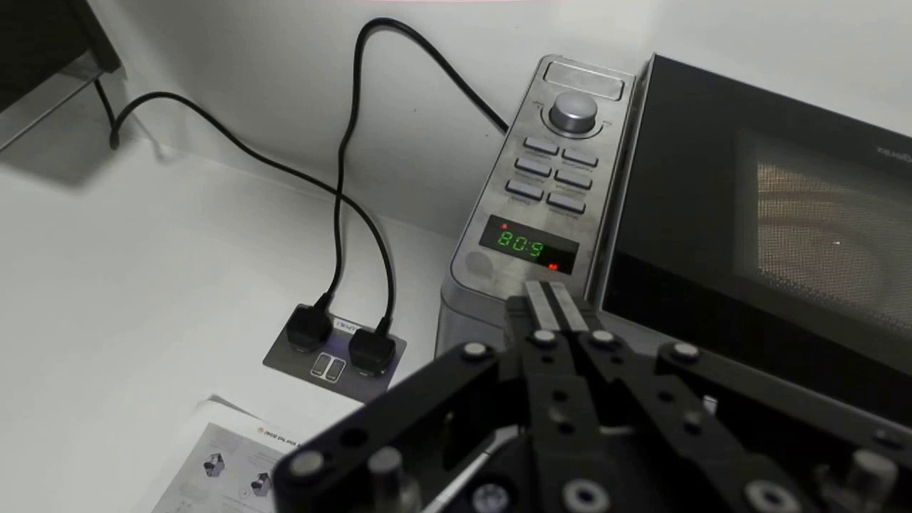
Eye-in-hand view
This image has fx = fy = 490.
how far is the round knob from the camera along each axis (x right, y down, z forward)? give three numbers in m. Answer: (0.088, -0.102, 0.341)
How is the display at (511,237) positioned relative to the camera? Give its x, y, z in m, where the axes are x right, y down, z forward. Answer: (0.037, -0.011, 0.292)
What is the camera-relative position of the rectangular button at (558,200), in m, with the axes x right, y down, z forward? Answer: (0.069, -0.035, 0.306)
